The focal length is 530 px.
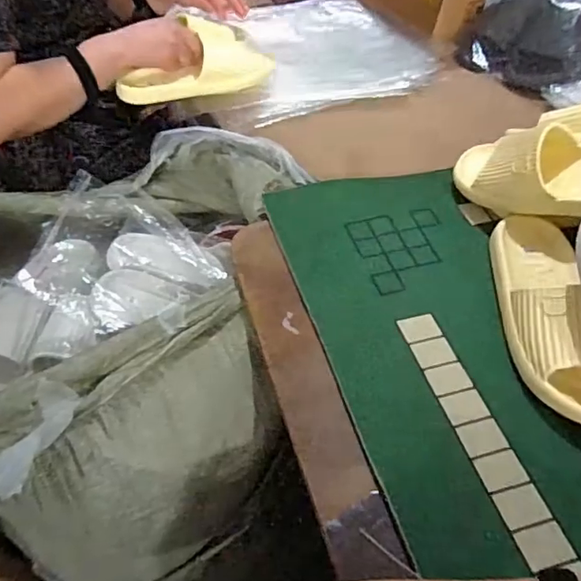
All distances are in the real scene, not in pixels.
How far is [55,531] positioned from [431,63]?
2.844 feet

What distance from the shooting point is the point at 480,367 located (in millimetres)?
518

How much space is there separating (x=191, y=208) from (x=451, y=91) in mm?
467

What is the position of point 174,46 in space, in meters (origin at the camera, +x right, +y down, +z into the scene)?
(-0.169, -0.352, 0.761)

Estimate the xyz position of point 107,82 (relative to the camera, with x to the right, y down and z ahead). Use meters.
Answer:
(-0.263, -0.299, 0.752)

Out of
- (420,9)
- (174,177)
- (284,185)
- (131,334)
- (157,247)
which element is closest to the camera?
(131,334)

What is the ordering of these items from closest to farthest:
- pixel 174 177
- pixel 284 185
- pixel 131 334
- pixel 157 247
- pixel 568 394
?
1. pixel 568 394
2. pixel 131 334
3. pixel 157 247
4. pixel 284 185
5. pixel 174 177

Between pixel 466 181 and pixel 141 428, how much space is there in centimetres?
47.6

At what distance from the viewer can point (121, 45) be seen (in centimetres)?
72.8

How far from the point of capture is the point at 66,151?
2.801 feet

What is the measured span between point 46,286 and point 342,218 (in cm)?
34.5

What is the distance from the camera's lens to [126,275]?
23.48 inches

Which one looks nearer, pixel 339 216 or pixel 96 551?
pixel 96 551

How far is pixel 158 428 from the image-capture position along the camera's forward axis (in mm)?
522

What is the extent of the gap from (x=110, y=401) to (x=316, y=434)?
0.673 ft

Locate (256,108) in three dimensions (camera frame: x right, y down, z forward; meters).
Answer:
(-0.052, -0.281, 0.817)

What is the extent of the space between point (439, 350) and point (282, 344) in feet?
0.510

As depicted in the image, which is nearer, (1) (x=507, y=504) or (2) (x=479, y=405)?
(1) (x=507, y=504)

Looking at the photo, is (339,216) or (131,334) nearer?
(131,334)

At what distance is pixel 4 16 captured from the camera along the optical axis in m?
0.666

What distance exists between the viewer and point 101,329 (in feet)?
1.773

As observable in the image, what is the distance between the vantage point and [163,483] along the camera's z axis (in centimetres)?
52.0

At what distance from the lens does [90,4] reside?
2.723 feet
